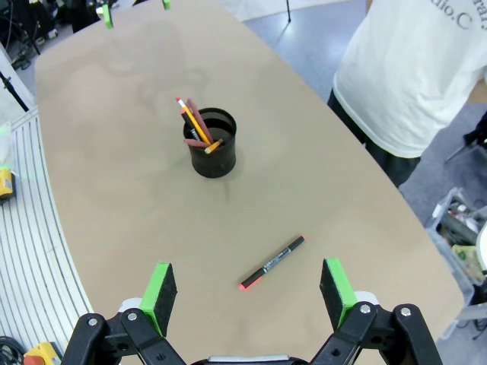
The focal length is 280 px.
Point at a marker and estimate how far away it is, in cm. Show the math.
Location: (256, 277)
Edges: (240, 289), (304, 237)
Size in pixels = √((304 − 240)² + (289 − 237)²) = 82 px
Physical size ≈ 13.4 cm
Distance from the camera = focal length × physical size / size in pixels = 280 × 13.4 / 82 = 45.8 cm
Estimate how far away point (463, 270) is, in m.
1.19
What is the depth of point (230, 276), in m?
0.43
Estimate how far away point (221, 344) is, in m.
0.38
